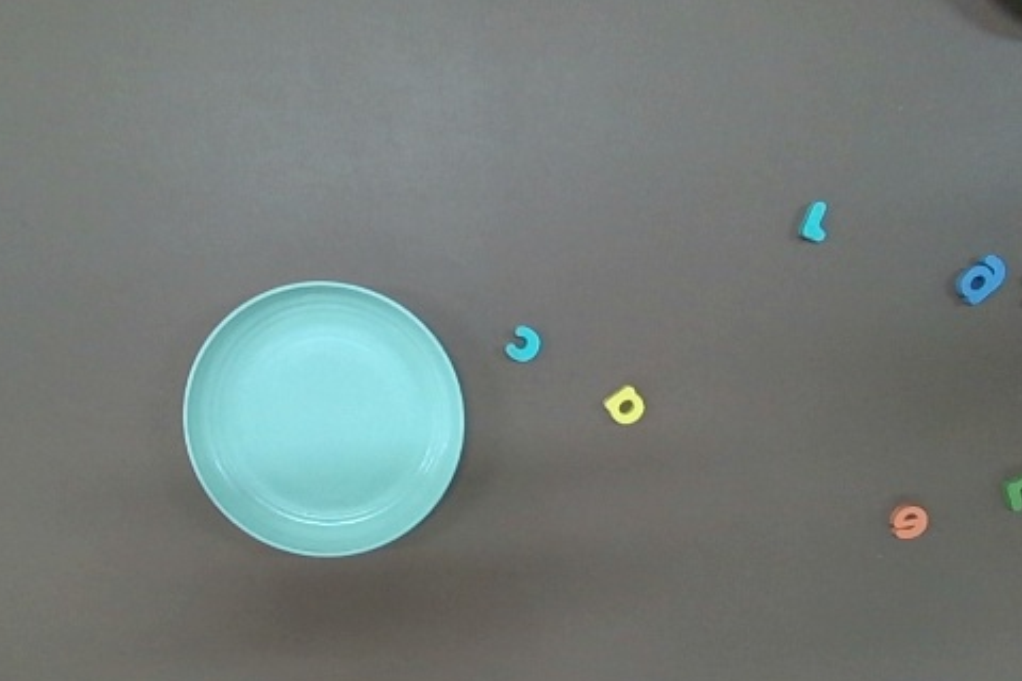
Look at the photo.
Set the gripper width for the plate @ (320, 405): how wide is it, in inches? Number only. -> 7.7
